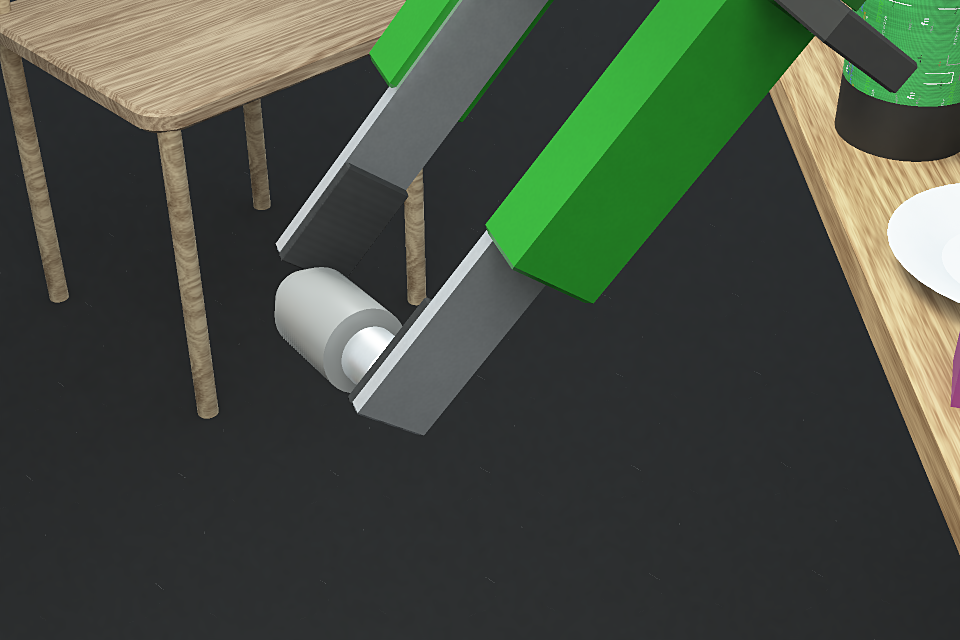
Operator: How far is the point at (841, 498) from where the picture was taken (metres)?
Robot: Approximately 1.83 metres
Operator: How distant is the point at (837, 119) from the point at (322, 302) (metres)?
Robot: Approximately 0.75 metres
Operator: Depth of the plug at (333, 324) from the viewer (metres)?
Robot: Approximately 0.29 metres
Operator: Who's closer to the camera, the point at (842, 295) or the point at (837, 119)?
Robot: The point at (837, 119)
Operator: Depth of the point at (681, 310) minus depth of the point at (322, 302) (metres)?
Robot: Approximately 1.87 metres
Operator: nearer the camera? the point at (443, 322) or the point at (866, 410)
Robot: The point at (443, 322)
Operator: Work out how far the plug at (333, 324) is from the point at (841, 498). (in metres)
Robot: Approximately 1.63 metres
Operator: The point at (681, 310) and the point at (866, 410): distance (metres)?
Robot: Approximately 0.32 metres
